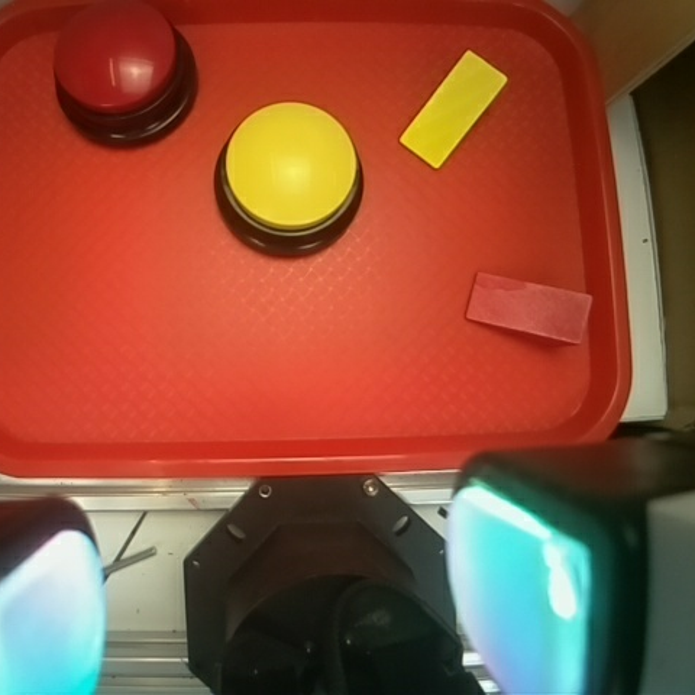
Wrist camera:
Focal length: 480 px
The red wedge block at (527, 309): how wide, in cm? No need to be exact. 3 cm.
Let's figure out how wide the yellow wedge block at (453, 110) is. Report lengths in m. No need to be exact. 0.03 m.
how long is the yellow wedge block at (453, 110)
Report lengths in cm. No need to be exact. 7 cm.
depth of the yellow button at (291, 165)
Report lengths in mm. 258 mm.
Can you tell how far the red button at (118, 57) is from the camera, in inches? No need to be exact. 10 in.
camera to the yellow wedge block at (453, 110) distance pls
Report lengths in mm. 286 mm.
